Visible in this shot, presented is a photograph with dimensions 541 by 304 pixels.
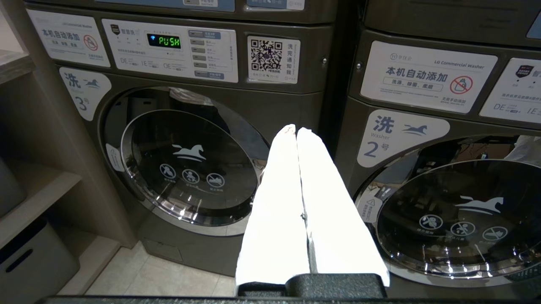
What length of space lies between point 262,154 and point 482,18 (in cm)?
47.7

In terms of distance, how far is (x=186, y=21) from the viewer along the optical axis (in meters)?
0.502

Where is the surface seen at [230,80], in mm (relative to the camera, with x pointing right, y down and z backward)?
(-83, -149, -566)

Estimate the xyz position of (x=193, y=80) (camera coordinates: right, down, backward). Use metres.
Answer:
(-0.162, -0.153, -0.581)

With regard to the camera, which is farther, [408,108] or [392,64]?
[408,108]

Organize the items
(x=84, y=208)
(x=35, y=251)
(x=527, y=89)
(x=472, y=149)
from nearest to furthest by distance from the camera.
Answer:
(x=527, y=89)
(x=472, y=149)
(x=35, y=251)
(x=84, y=208)

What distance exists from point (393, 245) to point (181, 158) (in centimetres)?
64.0

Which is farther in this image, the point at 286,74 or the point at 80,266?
the point at 80,266

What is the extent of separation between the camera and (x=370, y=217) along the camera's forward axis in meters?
0.722

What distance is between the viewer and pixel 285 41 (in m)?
0.499

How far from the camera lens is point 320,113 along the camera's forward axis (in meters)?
0.609

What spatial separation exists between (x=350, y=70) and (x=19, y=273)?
3.732 ft

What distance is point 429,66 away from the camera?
463 mm

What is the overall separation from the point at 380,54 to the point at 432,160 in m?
0.260

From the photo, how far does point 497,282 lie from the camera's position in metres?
0.769

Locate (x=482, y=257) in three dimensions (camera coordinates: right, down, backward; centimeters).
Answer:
(56.7, 27.7, -73.9)

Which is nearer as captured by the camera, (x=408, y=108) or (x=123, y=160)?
(x=408, y=108)

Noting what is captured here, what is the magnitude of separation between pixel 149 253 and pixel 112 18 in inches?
38.53

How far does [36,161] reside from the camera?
0.951 m

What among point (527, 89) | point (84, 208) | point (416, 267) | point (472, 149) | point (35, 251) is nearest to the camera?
point (527, 89)

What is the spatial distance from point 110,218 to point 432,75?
1.162 meters

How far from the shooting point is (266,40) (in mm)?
504

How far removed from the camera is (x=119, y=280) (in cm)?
112.6
